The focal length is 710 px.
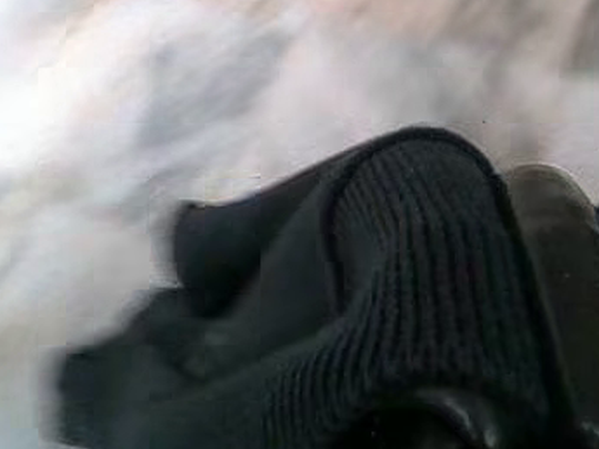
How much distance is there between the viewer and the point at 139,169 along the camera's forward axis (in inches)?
27.45

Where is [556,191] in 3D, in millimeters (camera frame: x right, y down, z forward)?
(25, -3, 66)

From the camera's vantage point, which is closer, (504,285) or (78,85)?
(504,285)

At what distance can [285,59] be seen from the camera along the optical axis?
29.01 inches

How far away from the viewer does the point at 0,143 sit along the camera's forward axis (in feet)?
2.263

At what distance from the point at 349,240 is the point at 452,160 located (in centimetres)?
1.2

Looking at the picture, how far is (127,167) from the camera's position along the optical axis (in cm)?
69.6

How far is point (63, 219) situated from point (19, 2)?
23.0 centimetres

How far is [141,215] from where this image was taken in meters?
0.689

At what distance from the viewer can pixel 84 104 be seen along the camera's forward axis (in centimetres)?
70.4

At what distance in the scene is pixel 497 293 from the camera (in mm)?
53

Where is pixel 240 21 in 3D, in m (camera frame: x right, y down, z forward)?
(-0.063, -0.217, 0.739)

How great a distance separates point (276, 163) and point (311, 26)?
162 mm

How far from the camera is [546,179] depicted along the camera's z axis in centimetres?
6.9

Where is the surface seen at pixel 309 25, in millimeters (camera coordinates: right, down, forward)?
(11, -218, 750)

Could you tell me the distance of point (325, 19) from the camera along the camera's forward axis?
75.4 centimetres

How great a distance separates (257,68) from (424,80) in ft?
0.607

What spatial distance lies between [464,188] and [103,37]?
71.8 centimetres

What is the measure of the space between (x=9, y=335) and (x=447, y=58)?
0.519 m

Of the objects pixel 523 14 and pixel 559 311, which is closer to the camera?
pixel 559 311
